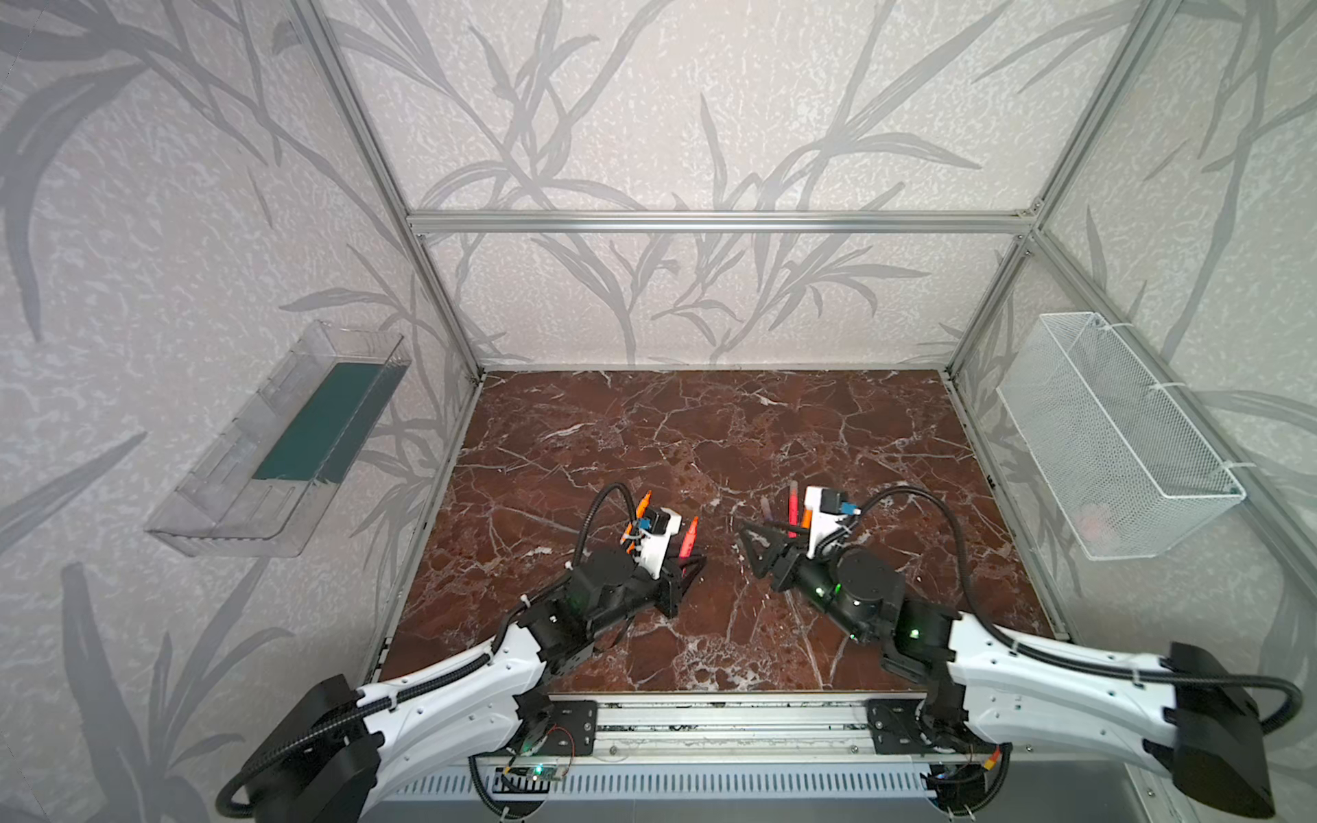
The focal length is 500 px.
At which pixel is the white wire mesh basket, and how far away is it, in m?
(1126, 467), 0.642 m
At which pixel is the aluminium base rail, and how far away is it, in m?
(895, 732), 0.745 m
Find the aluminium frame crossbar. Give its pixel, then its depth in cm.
(649, 222), 97.5 cm
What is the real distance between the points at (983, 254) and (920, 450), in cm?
42.7
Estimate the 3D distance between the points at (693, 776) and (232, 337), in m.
0.839
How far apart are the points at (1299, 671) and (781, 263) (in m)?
0.927
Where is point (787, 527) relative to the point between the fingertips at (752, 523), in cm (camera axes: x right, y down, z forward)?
5.1, 0.5, 0.0
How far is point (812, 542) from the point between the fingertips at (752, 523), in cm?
10.8
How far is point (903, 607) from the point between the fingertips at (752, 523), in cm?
22.1
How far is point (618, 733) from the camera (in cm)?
76.2
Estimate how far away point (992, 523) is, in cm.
97.3
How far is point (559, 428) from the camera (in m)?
1.127
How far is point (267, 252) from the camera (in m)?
0.678
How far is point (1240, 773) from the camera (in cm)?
40.6
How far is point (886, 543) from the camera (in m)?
0.949
